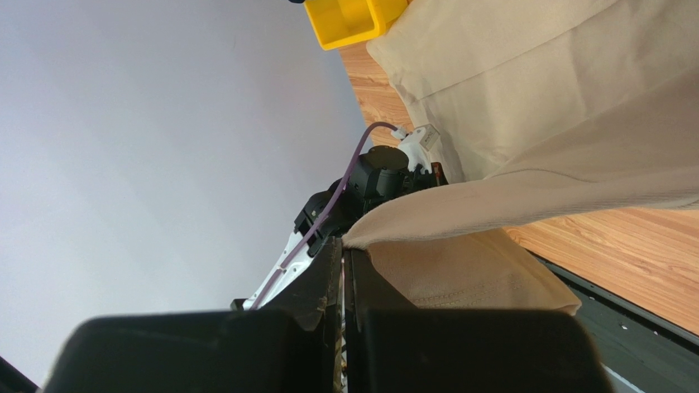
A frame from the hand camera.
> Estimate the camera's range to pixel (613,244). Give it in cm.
39.0 centimeters
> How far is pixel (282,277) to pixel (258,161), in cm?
41.4 centimeters
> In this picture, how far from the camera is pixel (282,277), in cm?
51.5 centimeters
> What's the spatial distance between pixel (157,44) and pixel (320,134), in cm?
39.4 centimeters
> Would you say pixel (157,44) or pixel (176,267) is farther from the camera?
pixel (176,267)
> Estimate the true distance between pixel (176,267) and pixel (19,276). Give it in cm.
29.1 centimeters
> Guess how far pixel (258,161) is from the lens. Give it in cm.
85.7 centimeters
